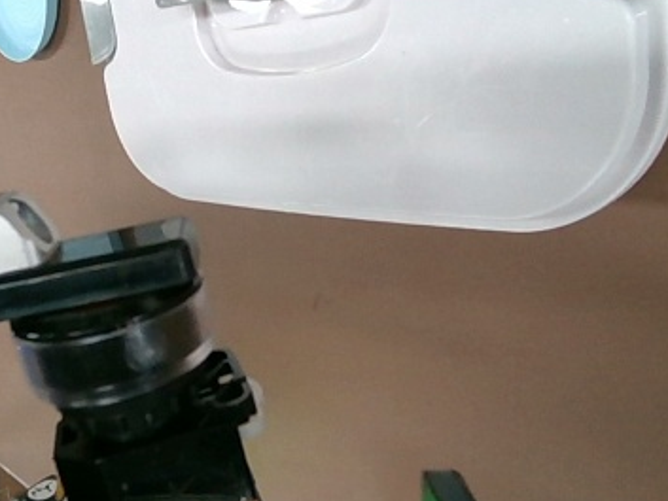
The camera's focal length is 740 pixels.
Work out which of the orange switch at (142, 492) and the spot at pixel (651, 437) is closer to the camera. the orange switch at (142, 492)
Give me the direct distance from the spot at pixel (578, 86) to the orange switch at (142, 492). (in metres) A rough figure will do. ~0.20 m
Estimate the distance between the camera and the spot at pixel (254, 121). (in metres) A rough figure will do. ~0.37 m
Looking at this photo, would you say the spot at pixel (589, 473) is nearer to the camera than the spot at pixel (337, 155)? no
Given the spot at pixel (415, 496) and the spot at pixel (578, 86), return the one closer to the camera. the spot at pixel (578, 86)
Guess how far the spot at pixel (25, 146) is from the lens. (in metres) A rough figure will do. ~0.89 m
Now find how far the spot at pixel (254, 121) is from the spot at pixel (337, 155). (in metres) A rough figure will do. ~0.06 m
